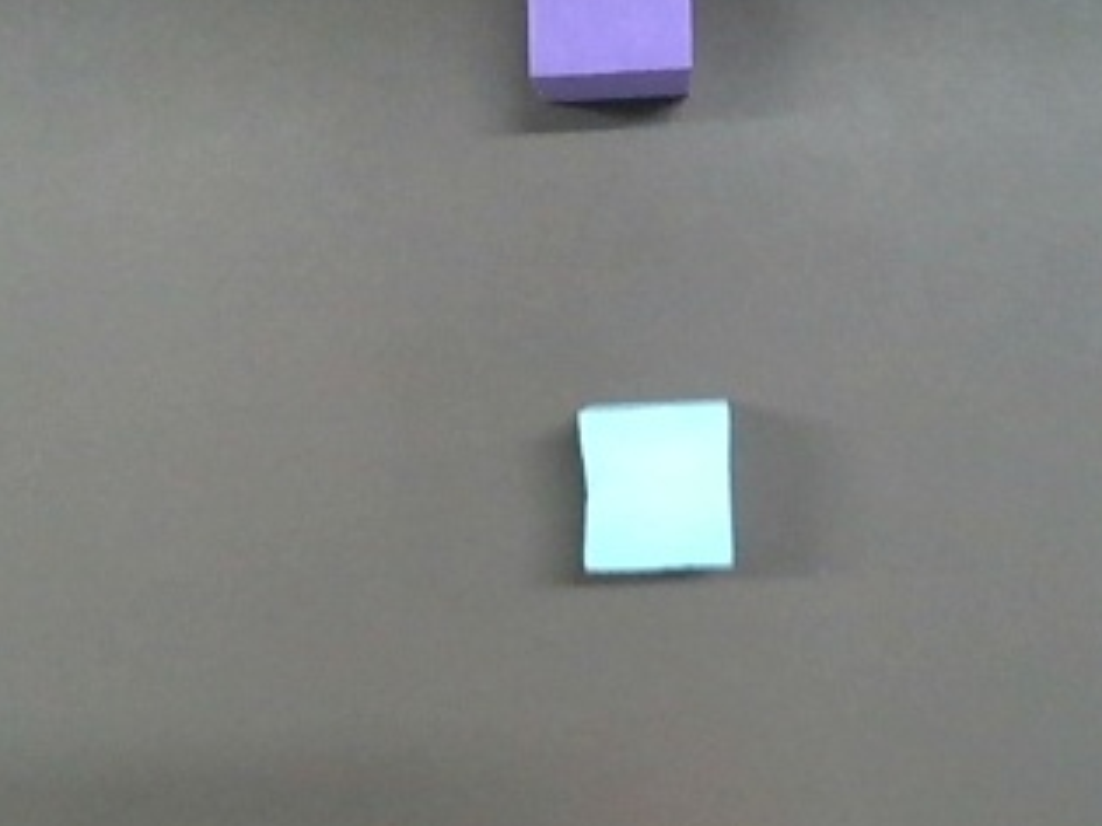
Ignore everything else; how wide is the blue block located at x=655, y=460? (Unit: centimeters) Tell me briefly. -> Probably around 5.7 cm.
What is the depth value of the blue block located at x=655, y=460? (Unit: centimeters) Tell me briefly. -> Looks like 54.2 cm.
